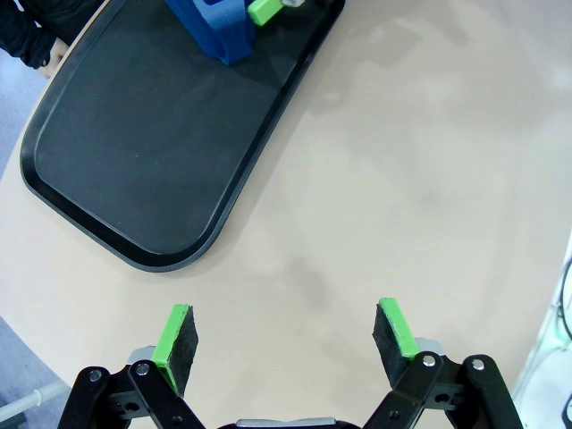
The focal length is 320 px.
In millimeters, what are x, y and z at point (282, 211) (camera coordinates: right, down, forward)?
(-1, -8, 255)

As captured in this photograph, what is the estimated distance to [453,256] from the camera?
0.792 ft

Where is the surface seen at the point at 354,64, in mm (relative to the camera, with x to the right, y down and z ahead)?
(63, -142, 265)

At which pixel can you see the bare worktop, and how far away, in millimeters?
(402, 179), 251 millimeters

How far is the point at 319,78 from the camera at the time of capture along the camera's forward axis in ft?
0.873

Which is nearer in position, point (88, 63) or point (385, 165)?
point (385, 165)

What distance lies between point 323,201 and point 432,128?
0.386 ft

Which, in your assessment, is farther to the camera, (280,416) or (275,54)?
(275,54)

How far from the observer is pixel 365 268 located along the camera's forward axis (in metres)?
0.246

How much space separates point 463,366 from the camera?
90mm

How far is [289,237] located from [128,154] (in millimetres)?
164

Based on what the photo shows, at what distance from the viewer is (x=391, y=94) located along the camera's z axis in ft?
0.853

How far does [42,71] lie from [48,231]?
1.193ft

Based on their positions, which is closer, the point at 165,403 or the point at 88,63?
the point at 165,403

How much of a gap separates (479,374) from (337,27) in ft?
0.994

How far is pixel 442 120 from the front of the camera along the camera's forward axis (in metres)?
0.254

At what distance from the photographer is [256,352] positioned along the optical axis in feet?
0.801

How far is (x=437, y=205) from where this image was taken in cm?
24.7
